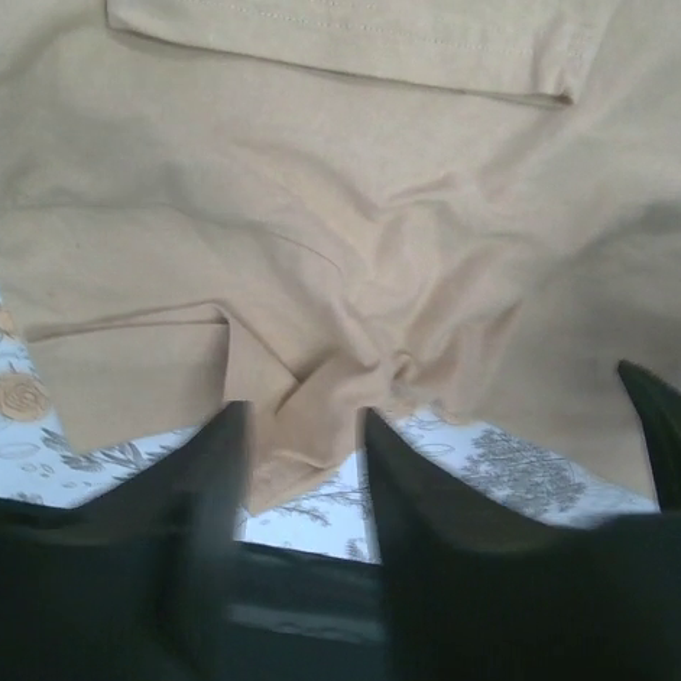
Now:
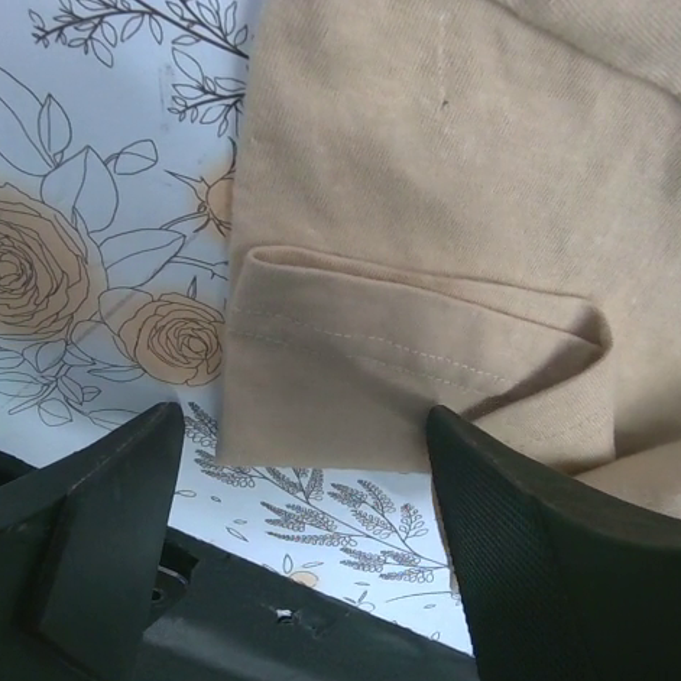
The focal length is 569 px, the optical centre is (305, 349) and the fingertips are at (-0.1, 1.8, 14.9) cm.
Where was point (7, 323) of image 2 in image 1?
out of view
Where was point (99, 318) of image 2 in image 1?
out of view
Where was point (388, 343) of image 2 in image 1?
[119, 361]
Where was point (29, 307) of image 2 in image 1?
out of view
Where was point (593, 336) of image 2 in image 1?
[222, 319]
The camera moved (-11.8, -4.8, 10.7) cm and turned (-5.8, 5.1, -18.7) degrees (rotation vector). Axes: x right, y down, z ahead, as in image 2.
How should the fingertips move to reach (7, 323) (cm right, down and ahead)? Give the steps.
Match in image 1: out of view, so can't triangulate
Depth by eye: about 13.4 cm
Right of the camera = (x - centre x) * depth / focal length = (7 - 305) * 13.4 / 569 = -7.0 cm
Down from the camera = (y - centre y) * depth / focal length = (323 - 349) * 13.4 / 569 = -0.6 cm
From the fingertips = (right, down, depth) - fingertips = (-7.0, -0.6, 13.4) - (-0.1, 1.8, 14.9) = (-6.9, -2.4, -1.5) cm
If I closed now, would that point be between the fingertips? no
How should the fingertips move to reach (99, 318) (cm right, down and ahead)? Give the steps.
Match in image 1: out of view, so can't triangulate
Depth by eye: about 13.4 cm
Right of the camera = (x - centre x) * depth / focal length = (99 - 305) * 13.4 / 569 = -4.9 cm
Down from the camera = (y - centre y) * depth / focal length = (318 - 349) * 13.4 / 569 = -0.7 cm
From the fingertips = (right, down, depth) - fingertips = (-4.9, -0.7, 13.4) - (-0.1, 1.8, 14.9) = (-4.8, -2.5, -1.5) cm
If I closed now, would that point be between the fingertips? no
